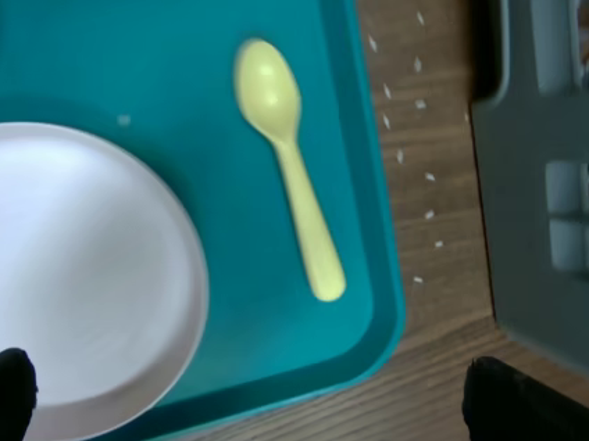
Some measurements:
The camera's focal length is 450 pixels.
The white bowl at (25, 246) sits two hundred eleven millimetres from the gripper's fingertips.
